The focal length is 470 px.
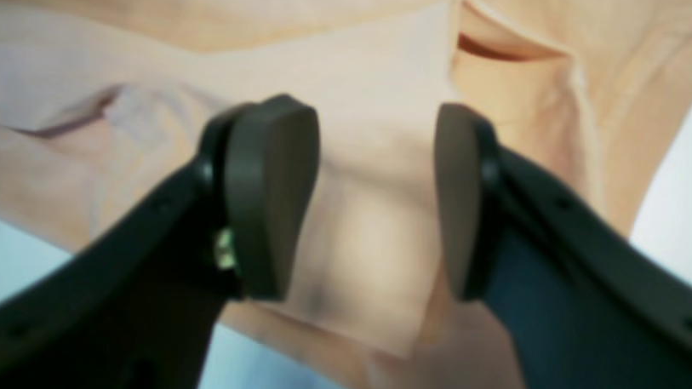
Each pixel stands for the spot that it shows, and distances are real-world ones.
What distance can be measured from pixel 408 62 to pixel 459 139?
7.7 centimetres

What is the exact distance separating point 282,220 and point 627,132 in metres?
0.144

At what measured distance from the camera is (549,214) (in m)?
0.076

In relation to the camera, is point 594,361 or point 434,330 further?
point 434,330

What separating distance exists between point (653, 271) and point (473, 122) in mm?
41

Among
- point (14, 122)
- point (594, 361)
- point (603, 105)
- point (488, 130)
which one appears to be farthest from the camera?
point (14, 122)

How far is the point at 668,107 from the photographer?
16.8cm

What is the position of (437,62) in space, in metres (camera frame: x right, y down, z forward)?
(0.033, -0.047, 0.163)

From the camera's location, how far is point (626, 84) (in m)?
0.171

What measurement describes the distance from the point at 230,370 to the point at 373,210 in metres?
0.095

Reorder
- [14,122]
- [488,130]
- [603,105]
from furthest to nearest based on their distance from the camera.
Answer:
1. [14,122]
2. [603,105]
3. [488,130]

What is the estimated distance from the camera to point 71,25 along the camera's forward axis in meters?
0.235

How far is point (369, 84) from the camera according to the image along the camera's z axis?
172mm

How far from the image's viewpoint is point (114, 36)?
22.4 centimetres

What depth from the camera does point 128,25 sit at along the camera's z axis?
0.246 metres

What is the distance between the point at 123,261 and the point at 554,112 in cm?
15.5

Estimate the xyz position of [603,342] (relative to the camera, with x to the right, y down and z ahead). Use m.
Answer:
(0.034, 0.020, 0.062)

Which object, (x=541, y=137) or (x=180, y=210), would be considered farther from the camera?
(x=541, y=137)

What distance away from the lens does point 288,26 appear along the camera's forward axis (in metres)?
0.217

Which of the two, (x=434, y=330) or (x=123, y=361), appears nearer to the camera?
(x=123, y=361)

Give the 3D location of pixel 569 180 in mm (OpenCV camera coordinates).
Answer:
(80, -5, 164)

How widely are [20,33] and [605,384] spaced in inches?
11.56

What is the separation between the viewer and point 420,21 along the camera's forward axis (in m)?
0.177
